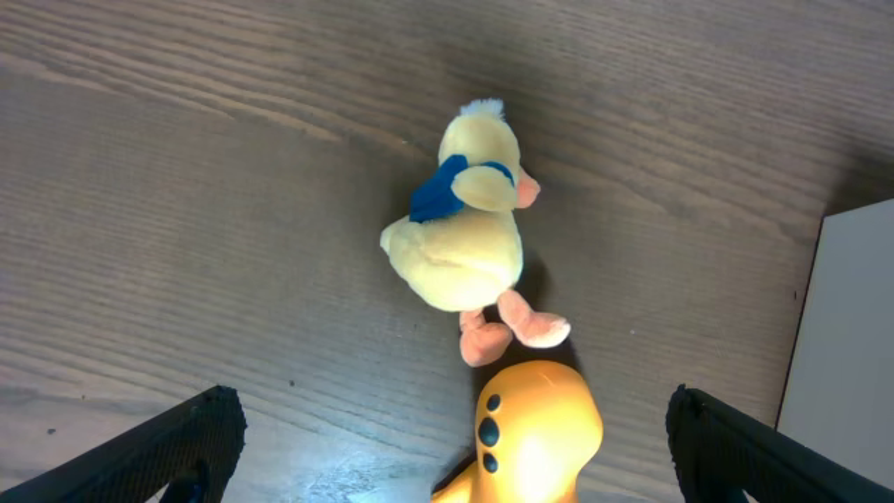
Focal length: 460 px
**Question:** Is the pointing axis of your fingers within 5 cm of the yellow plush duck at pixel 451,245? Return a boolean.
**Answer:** True

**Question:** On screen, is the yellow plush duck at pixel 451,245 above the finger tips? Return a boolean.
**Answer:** True

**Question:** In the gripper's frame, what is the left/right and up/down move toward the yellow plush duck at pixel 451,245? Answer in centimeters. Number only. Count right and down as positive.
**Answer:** (0.1, 2.5)

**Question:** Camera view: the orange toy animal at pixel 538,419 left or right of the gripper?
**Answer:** right

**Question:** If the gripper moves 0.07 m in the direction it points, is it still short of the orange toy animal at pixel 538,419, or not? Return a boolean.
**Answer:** True

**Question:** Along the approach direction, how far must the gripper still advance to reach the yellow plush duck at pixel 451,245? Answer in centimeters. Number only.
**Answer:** 13.5

